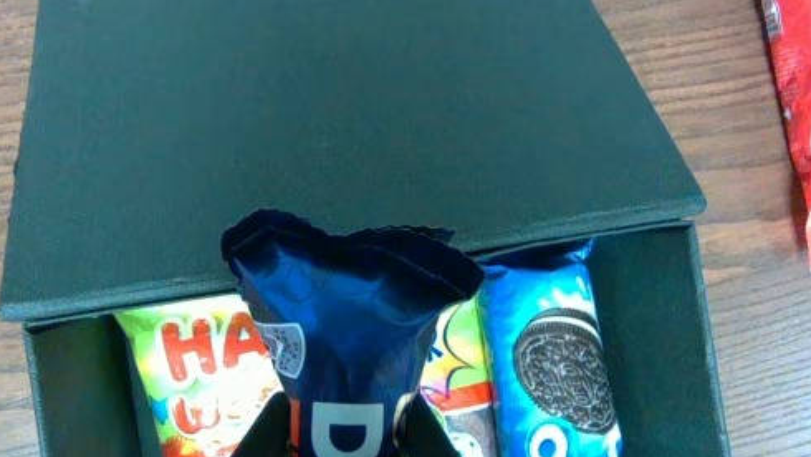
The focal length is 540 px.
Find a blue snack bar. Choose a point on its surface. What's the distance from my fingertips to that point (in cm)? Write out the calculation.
Where the fingertips would meet: pixel (336, 422), depth ≈ 9.5 cm
Blue snack bar: pixel (556, 416), depth ≈ 18.7 cm
Forward = object depth − fingertip depth = 18.7 − 9.5 = 9.2 cm
Right of the fingertips ≈ 7.6 cm
Down from the fingertips ≈ 3.1 cm
Total distance = √(forward² + right² + down²) = √(9.2² + 7.6² + 3.1²) = 12.3 cm
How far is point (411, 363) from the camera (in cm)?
7.8
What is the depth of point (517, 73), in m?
0.179
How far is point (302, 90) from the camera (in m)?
0.176
